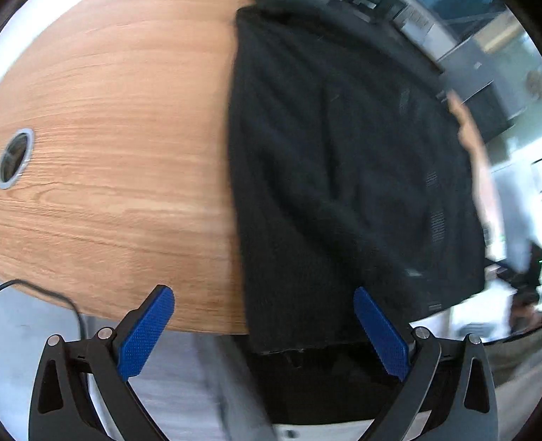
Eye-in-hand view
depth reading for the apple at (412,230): Not in frame.
farther item, pixel (366,149) vs pixel (184,317): Pixel (366,149).
black fleece garment in view: Yep.
